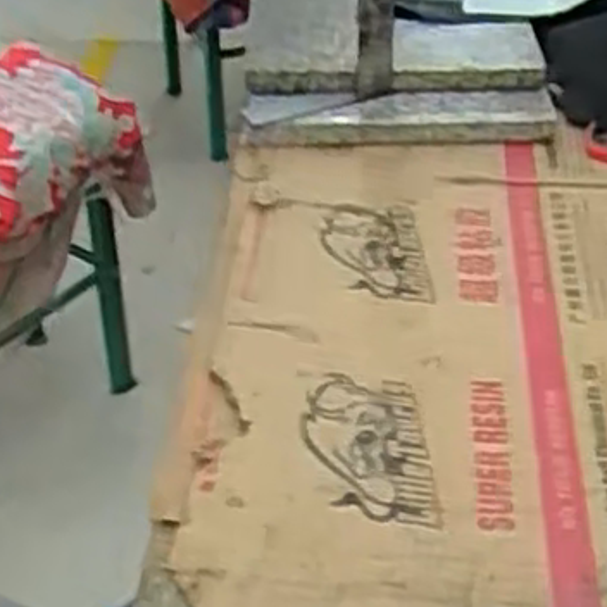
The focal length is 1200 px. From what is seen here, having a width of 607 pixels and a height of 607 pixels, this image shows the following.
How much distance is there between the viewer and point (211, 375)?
87.5cm

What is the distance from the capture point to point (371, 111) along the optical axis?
113.9 cm

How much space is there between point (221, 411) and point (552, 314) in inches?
10.59

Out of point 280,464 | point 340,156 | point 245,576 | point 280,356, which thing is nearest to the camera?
point 245,576

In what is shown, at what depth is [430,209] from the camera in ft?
3.408

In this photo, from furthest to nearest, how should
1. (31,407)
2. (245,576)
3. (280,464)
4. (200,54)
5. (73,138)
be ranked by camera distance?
(200,54) > (31,407) > (73,138) > (280,464) > (245,576)

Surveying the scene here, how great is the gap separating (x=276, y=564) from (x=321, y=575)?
0.094ft

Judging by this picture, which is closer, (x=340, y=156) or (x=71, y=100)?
(x=340, y=156)

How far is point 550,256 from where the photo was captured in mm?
987

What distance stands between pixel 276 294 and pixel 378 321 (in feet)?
0.273

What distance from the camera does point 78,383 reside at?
185.2 centimetres

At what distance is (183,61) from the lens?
2413 mm

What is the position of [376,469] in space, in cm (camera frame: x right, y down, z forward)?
(4.9, 11.0, 79.2)

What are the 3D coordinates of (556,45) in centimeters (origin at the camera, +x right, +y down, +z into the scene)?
(25.3, -25.8, 120.6)

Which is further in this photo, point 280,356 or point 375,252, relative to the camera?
point 375,252

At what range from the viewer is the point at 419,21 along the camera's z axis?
4.038ft

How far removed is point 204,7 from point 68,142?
25.78 inches

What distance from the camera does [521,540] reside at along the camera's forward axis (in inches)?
29.34

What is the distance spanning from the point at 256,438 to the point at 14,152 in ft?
2.674

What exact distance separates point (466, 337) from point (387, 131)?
30.0 centimetres

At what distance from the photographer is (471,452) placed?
80.7cm

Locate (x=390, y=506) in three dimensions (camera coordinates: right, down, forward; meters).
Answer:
(0.056, 0.130, 0.765)

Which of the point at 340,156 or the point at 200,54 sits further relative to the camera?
the point at 200,54
